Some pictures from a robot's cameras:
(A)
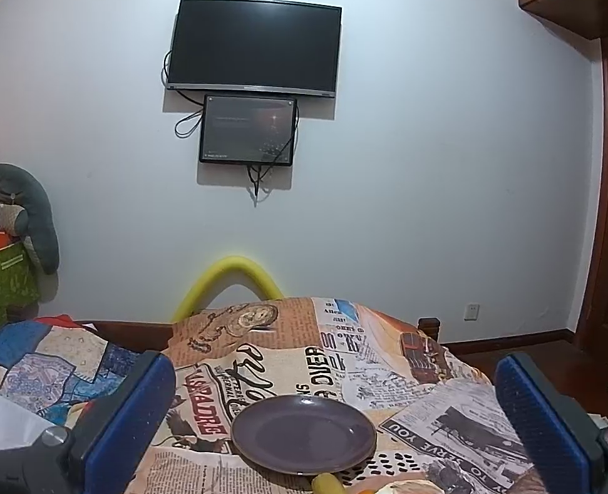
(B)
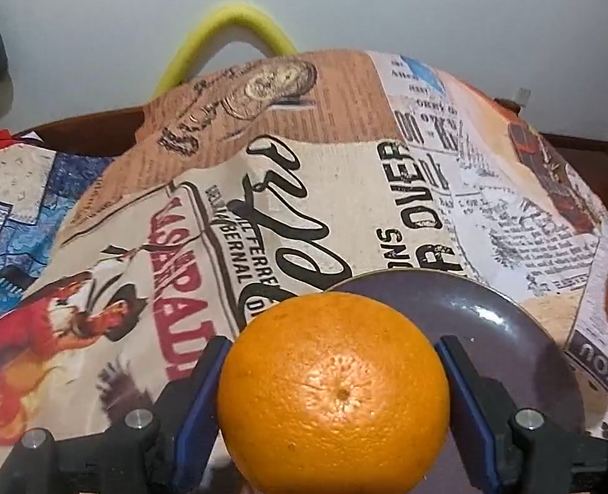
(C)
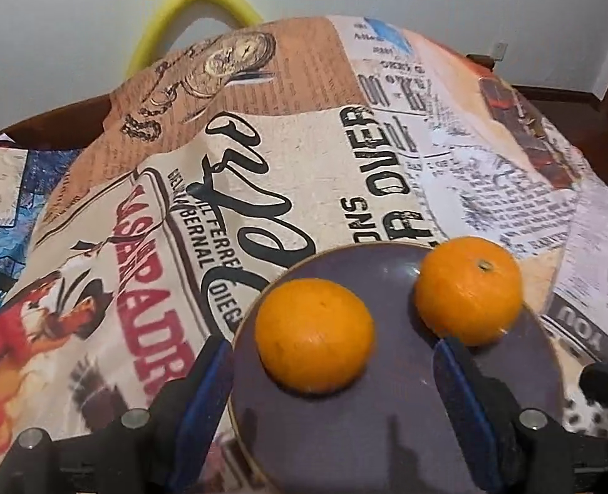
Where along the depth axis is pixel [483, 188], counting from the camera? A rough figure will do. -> Approximately 0.3 m.
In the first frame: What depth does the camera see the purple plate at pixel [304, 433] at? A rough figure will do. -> About 0.5 m from the camera.
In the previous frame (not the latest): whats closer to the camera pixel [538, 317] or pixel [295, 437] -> Pixel [295, 437].
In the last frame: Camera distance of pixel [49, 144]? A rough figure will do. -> 0.7 m from the camera.
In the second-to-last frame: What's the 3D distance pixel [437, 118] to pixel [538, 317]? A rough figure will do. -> I get 0.3 m.
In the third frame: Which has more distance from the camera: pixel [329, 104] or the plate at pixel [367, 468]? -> My answer is pixel [329, 104].
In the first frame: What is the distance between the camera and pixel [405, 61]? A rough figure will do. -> Around 1.6 m.
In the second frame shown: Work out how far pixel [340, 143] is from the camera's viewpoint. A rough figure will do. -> It's 0.4 m away.
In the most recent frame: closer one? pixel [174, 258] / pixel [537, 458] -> Pixel [537, 458] is closer.
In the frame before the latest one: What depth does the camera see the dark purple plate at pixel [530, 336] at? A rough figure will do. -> Estimated at 0.2 m.
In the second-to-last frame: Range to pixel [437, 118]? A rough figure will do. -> The camera is 0.5 m from pixel [437, 118].
